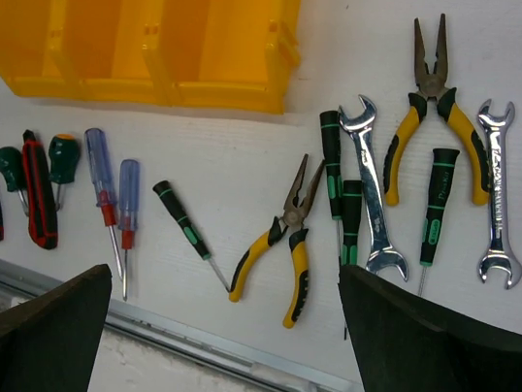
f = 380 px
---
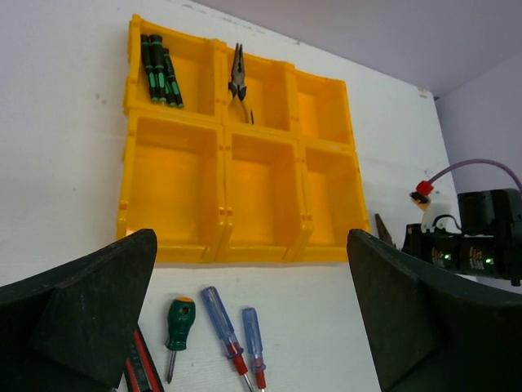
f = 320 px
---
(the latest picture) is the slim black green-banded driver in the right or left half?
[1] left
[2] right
[1]
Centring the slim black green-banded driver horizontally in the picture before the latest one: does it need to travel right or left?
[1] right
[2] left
[2]
